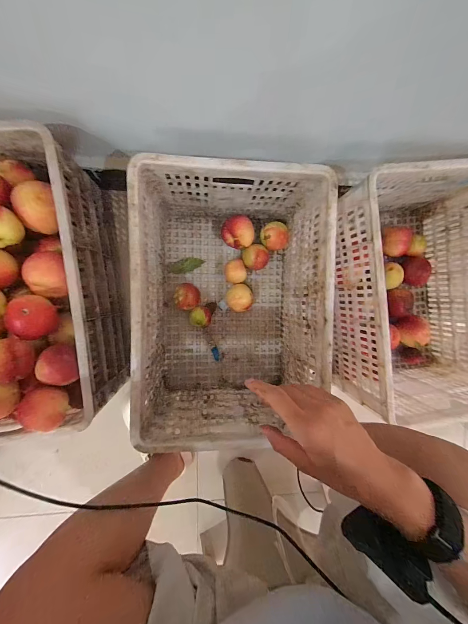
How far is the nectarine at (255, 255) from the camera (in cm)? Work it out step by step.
Opposite edges: (241, 257), (270, 257)
True size ≈ 7.3 cm
Size in pixels = 270 - 241 = 29 px
Focal length ≈ 260 px
Distance from the camera = focal length × true size / size in pixels = 260 × 7.3 / 29 = 65.4 cm
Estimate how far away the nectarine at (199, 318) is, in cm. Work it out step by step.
Opposite edges: (189, 316), (211, 316)
True size ≈ 5.7 cm
Size in pixels = 211 - 189 = 22 px
Distance from the camera = focal length × true size / size in pixels = 260 × 5.7 / 22 = 67.4 cm
